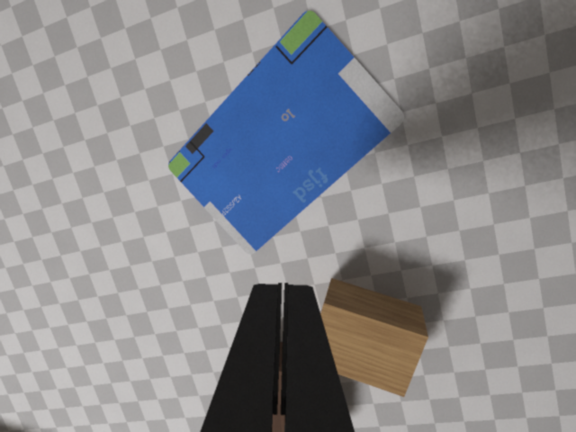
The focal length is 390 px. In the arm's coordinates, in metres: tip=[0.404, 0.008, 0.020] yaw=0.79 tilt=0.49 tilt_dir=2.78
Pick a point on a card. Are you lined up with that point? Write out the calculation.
Card: at (284, 134)
Going straight down, the gripper lands at: (311, 239)
Error right in the picture ~ -0.013 m
Error up in the picture ~ 0.042 m
Picture right, in the arm's axes = (cos(yaw), sin(yaw)) = (cos(0.79), sin(0.79)) = (0.704, 0.710)
Picture up, in the arm's axes = (-sin(yaw), cos(yaw)) = (-0.710, 0.704)
Move = error right * picture right + error up * picture up = -0.013 * (0.704, 0.710) + 0.042 * (-0.710, 0.704) = (-0.039, 0.020) m
Target = tip + move = (0.404, 0.008) + (-0.039, 0.020) = (0.365, 0.028) m
Distance to move = sqrt((-0.039)**2 + 0.020**2) = 0.044 m
Lined up (within 0.02 m)? 0.044 >= 0.02, so no
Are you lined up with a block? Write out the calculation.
Block: at (373, 336)
Going straight down, the gripper lands at: (311, 239)
Error right in the picture ~ 0.028 m
Error up in the picture ~ -0.027 m
Picture right, in the arm's axes = (cos(yaw), sin(yaw)) = (cos(0.79), sin(0.79)) = (0.704, 0.710)
Picture up, in the arm's axes = (-sin(yaw), cos(yaw)) = (-0.710, 0.704)
Move = error right * picture right + error up * picture up = 0.028 * (0.704, 0.710) + (-0.027) * (-0.710, 0.704) = (0.039, 0.001) m
Target = tip + move = (0.404, 0.008) + (0.039, 0.001) = (0.443, 0.009) m
Distance to move = sqrt(0.039**2 + 0.001**2) = 0.039 m
Lined up (within 0.02 m)? 0.039 >= 0.02, so no
